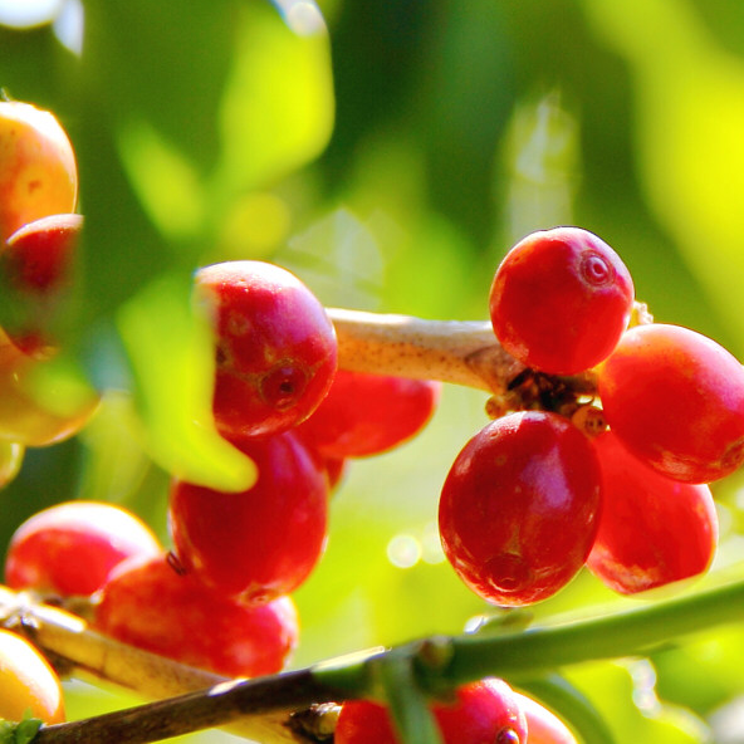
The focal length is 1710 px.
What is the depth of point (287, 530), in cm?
12.8
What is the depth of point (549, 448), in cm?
11.6
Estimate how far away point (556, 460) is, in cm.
11.5
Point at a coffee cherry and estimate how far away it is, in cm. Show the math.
Pixel: (194, 620)
Opposite edges: (98, 595), (292, 650)
Apparent size = √((292 - 98)² + (650 - 595)²) = 202 px
Real size ≈ 1.6 cm
Distance = focal length · real size / apparent size = 1710 · 1.6 / 202 = 13.5 cm
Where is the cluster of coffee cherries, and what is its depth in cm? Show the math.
Pixel: (595, 435)
Opposite edges: (553, 593), (621, 262)
Apparent size = √((621 - 553)² + (593 - 262)²) = 338 px
Real size ≈ 2.3 cm
Distance = focal length · real size / apparent size = 1710 · 2.3 / 338 = 11.6 cm
